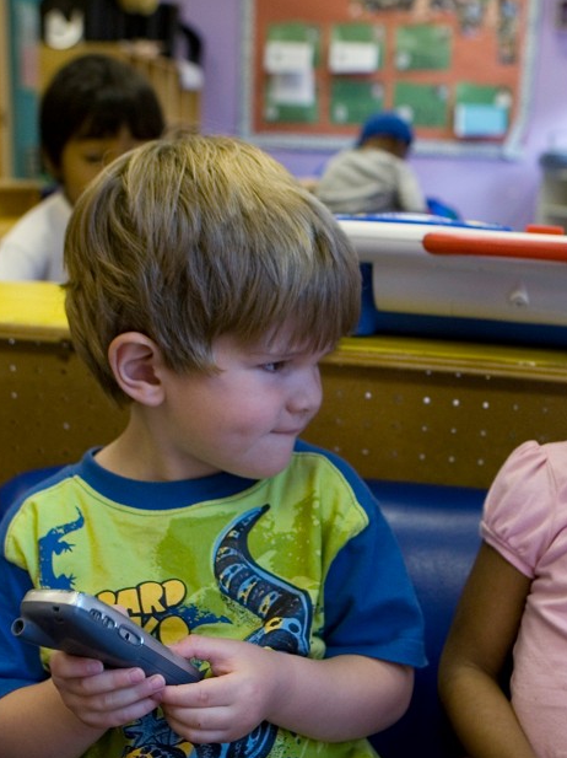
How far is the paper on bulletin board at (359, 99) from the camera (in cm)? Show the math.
Endpoints: (330, 102), (383, 102)
Actual size ≈ 33.0 cm
Size in the image = 383 − 330 = 53 px
Focal length ≈ 1020 px
Depth = focal length × actual size / size in the image = 1020 × 33.0 / 53 = 635.1 cm
